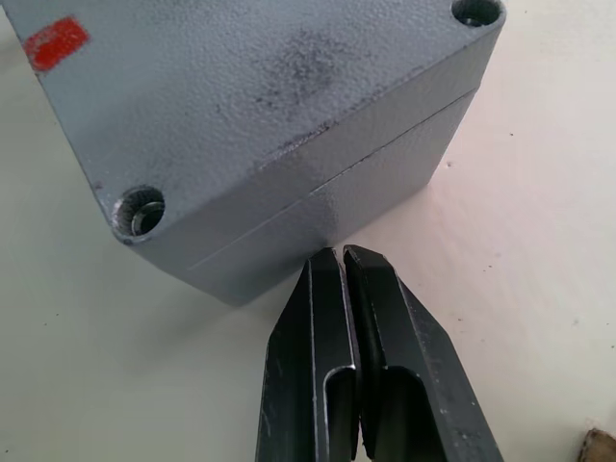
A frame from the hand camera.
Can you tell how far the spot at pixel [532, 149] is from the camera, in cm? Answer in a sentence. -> The camera is separated from the spot at pixel [532, 149] by 11.2 centimeters.
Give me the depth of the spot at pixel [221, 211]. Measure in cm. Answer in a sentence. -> The spot at pixel [221, 211] is at a depth of 5.9 centimeters.
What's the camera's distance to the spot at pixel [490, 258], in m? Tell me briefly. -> The spot at pixel [490, 258] sits 0.101 meters from the camera.
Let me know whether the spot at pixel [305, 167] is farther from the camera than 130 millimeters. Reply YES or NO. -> NO.
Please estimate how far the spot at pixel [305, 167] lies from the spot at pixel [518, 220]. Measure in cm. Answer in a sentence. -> The direct distance between the spot at pixel [305, 167] and the spot at pixel [518, 220] works out to 7.3 centimeters.
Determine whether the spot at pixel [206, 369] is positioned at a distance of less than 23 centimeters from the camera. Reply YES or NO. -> YES.
